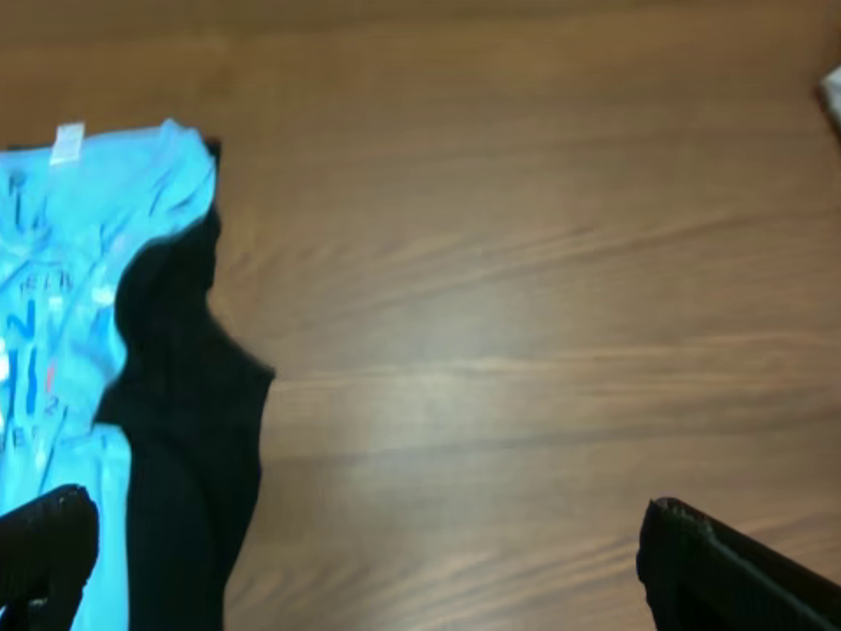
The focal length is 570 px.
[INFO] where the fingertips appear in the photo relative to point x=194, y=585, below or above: above
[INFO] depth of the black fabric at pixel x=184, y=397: 19.2 inches
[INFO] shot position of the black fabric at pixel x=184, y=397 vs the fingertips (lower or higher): higher
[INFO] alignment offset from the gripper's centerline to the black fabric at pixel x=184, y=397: 6.3 inches left, 8.0 inches down
